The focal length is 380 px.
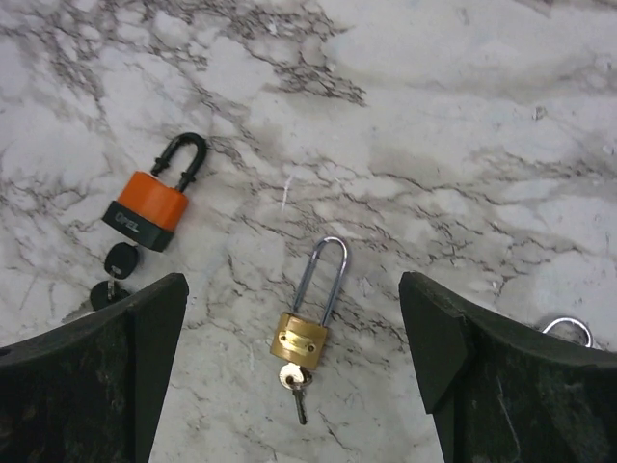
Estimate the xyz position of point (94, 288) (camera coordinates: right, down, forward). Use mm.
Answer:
(-151, 39, 264)

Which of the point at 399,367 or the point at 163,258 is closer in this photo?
the point at 399,367

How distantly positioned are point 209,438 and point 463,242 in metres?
0.199

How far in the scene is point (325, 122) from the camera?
25.0cm

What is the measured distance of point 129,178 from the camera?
27.8 cm

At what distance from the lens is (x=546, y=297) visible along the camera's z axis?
208mm

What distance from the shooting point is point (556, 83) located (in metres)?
0.221

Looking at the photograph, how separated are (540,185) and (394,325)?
116 mm

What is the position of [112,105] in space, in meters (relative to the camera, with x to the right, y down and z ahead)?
(-0.153, -0.099, 0.291)

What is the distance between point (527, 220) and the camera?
0.215 meters

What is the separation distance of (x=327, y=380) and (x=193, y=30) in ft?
0.875

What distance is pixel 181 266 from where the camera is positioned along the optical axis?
259 millimetres

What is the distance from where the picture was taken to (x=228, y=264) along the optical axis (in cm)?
25.2

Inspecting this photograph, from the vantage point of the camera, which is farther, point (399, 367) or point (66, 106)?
point (66, 106)

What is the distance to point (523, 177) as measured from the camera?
21.8cm

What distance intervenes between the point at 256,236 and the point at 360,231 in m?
0.068

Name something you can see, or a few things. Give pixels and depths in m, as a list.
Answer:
- small key (299, 386): 0.226 m
- brass padlock (301, 336): 0.223 m

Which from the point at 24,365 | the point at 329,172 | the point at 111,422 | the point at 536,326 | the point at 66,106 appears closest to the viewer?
the point at 24,365
